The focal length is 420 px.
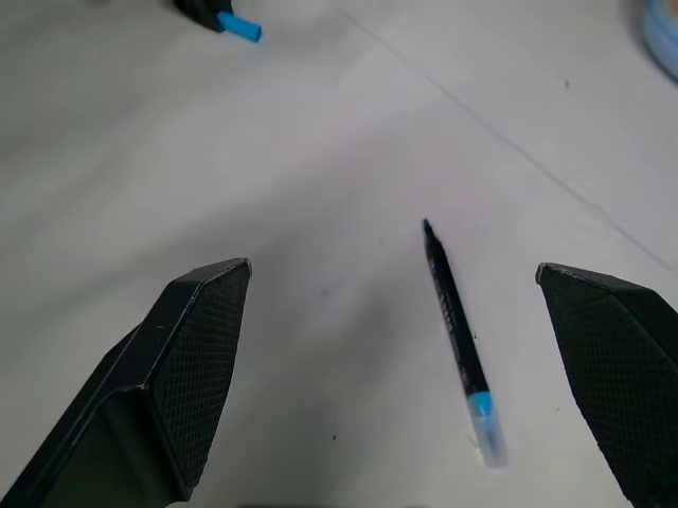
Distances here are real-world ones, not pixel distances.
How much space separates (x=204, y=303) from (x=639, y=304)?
2.98 inches

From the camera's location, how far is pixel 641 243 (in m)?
0.32

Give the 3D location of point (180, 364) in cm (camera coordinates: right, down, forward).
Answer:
(-2.4, 1.7, 6.5)

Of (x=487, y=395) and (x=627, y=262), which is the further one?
(x=627, y=262)

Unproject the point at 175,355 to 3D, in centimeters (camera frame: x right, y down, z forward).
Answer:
(-2.4, 1.6, 6.4)

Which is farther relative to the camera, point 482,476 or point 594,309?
point 482,476

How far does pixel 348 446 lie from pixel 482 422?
7.1 centimetres

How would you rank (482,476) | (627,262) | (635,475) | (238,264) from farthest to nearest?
1. (627,262)
2. (482,476)
3. (238,264)
4. (635,475)

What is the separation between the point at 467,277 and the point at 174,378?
0.22 m

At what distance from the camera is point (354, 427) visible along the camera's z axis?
191 mm

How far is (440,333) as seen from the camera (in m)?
0.23

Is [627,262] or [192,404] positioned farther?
[627,262]

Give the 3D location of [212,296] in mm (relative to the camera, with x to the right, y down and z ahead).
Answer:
(-23, 8, 79)

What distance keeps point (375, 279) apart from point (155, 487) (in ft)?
0.60

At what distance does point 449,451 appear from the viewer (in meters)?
0.20

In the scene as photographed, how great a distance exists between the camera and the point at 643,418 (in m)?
0.07

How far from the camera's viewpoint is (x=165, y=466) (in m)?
0.06

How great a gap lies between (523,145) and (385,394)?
0.25 meters

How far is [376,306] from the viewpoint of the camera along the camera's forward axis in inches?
9.06

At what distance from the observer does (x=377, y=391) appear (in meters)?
0.20

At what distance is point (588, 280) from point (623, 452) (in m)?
0.03

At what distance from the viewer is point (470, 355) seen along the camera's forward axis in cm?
22.3

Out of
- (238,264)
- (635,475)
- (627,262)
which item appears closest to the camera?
(635,475)
